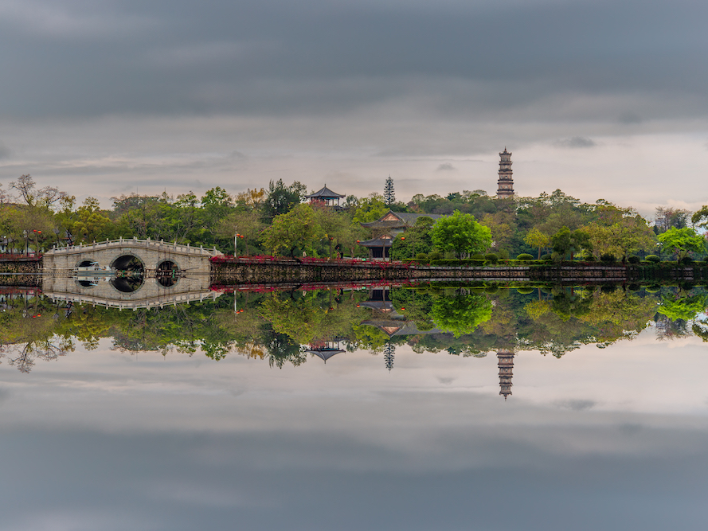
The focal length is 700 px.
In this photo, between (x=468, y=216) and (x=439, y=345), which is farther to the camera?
(x=468, y=216)

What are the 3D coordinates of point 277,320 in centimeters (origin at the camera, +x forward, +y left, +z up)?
(2467, 268, -192)

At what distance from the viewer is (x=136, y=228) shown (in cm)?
7223

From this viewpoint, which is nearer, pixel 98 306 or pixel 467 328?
pixel 467 328

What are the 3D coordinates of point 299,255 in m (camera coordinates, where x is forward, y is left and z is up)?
(71.51, 5.58, 1.05)

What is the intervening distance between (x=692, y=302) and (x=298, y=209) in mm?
42406

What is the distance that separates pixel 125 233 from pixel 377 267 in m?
26.9

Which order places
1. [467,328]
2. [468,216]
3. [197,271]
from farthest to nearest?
[468,216]
[197,271]
[467,328]

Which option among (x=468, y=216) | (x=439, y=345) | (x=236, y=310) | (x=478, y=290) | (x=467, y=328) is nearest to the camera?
(x=439, y=345)

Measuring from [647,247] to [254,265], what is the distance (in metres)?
42.2

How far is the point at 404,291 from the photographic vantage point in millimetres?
43070

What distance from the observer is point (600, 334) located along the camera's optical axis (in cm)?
2083

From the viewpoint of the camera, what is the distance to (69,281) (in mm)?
51445

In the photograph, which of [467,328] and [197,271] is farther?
[197,271]

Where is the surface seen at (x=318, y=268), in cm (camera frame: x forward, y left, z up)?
(5616, 279, -25)

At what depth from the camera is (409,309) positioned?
100ft

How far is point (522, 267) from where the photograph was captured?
5781 cm

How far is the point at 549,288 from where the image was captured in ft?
149

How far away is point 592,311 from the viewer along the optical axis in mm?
28489

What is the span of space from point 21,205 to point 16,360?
211 feet

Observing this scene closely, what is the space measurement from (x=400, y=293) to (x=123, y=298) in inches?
614

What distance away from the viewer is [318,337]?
1923cm

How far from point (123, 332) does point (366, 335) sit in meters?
7.31
